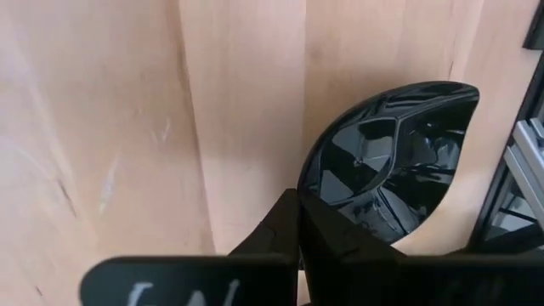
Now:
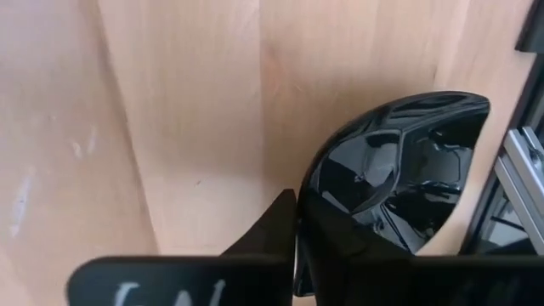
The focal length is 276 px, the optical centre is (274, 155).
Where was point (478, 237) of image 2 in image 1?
[488, 224]
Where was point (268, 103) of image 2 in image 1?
[309, 98]
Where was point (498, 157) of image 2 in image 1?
[507, 146]
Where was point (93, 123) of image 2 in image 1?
[168, 117]
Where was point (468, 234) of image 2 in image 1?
[479, 221]
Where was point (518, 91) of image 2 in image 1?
[526, 85]
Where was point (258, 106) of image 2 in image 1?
[301, 101]
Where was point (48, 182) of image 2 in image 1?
[128, 167]
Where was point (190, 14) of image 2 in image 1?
[251, 24]
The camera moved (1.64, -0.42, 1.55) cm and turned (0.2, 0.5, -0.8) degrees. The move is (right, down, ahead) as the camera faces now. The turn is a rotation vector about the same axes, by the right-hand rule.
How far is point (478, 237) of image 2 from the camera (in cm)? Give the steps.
Same point in image 1: (488, 224)
Lens distortion: small
Without the rotation = (488, 224) rotated by (-0.2, -0.5, 0.8) degrees = (483, 228)
Disparity in y = 228 - 237 = -9 px, too small to triangulate
Depth by eye ≈ 20.1 cm
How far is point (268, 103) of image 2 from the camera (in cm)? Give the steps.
Same point in image 1: (309, 98)
Lens distortion: small
Without the rotation = (309, 98) rotated by (-0.2, -0.5, 0.8) degrees = (307, 100)
Disparity in x = 307 - 268 = 39 px
Pixels from centre = 307 - 274 = 33 px
Depth = (focal length * move right - pixels from centre * move ahead) / disparity = (276 * 1.64 - 33 * 1.55) / 39 = (452.64 - 51.15) / 39 = 401.49 / 39 = 10.3 cm
